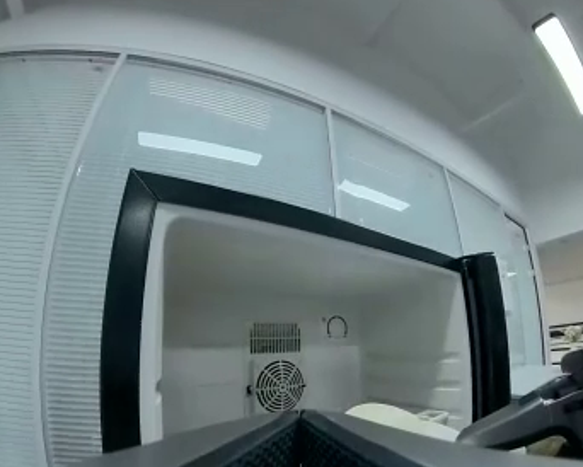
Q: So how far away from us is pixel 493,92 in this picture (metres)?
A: roughly 2.034m
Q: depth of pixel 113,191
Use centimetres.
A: roughly 78.3cm
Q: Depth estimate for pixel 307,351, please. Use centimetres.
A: roughly 38.0cm
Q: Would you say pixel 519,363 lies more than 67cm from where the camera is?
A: yes
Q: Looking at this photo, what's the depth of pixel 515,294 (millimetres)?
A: roughly 1909mm
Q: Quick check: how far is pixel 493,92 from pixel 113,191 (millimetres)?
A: roughly 3080mm
